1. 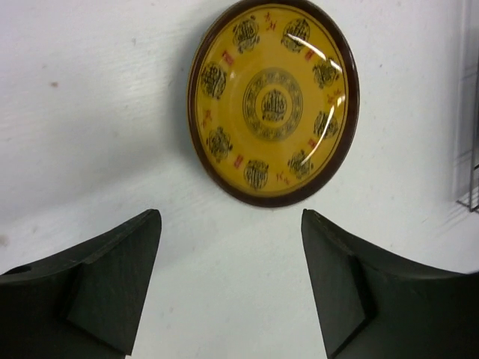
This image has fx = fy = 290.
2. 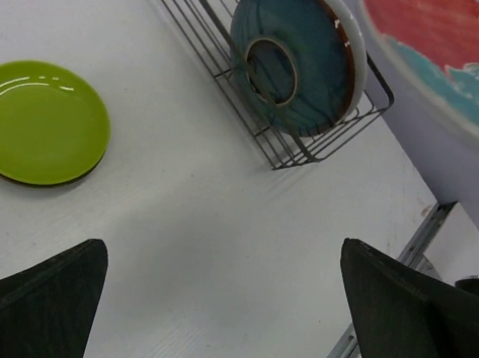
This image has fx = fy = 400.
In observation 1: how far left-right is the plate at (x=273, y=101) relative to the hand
3.0 cm to the right.
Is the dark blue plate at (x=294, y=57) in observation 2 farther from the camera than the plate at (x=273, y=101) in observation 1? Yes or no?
Yes.
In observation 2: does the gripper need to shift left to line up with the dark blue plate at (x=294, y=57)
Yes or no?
No.
